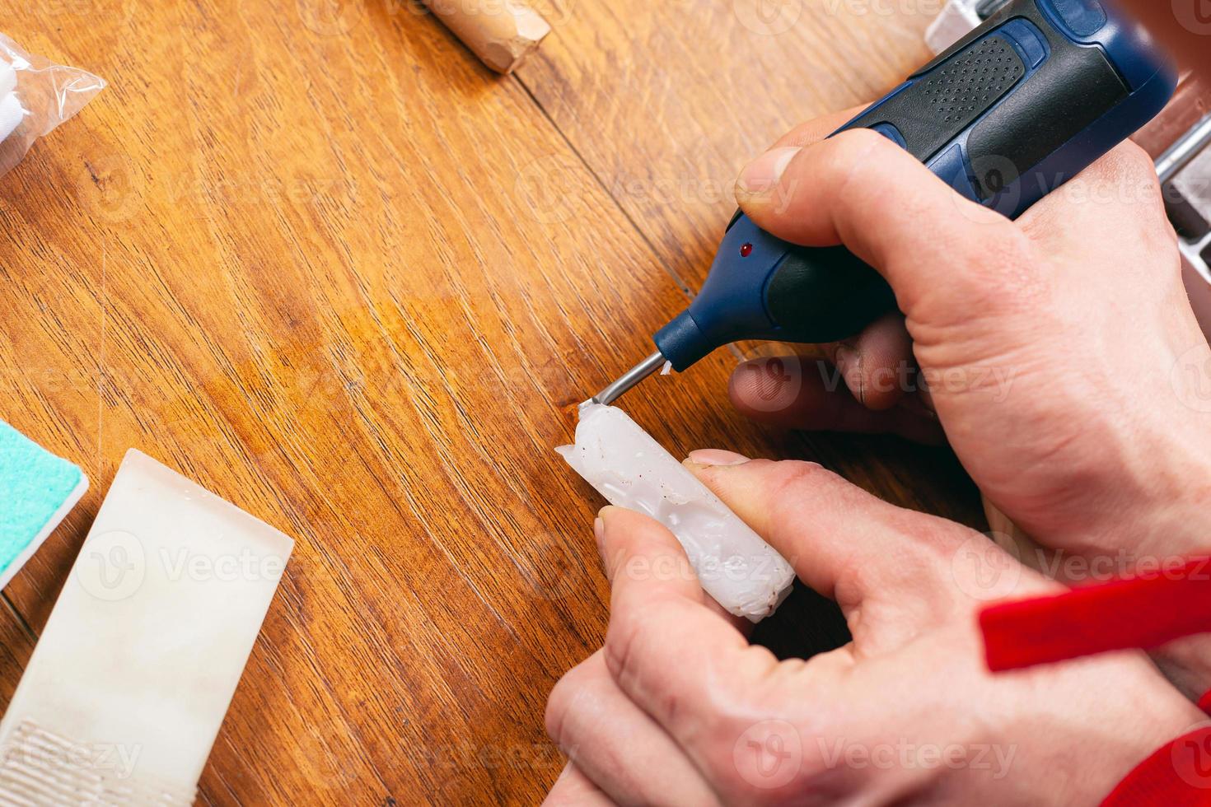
[request] how far away is the black rubber grip at (950, 97) from the camera in this shot
Tell me briefly.
[reply] The camera is 20.8 cm from the black rubber grip at (950, 97).
[request] Length of the white wax block at (680, 512)? Tell me briefly.
[reply] About 5.3 cm.
[request] I want to know how far the white wax block at (680, 512) is from the camera. Tell me briefly.
[reply] Maybe 22.2 cm.
